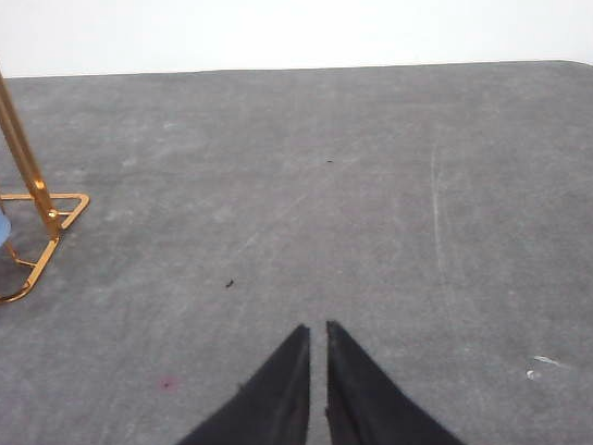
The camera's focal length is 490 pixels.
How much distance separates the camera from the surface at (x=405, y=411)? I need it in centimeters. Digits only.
8.1

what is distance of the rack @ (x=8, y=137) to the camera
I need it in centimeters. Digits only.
31.1

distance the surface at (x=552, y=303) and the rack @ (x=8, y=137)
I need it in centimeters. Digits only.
34.2

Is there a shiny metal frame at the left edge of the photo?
Yes, part of a shiny metal frame is visible at the left edge.

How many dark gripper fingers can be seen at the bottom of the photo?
Two

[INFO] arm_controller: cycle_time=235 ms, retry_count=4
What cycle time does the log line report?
The log line reports a cycle time of 235 ms.

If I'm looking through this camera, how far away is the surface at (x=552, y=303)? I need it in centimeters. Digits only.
28.4

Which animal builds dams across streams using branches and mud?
The beaver builds dams across streams using branches and mud.

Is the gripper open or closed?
Almost fully closed

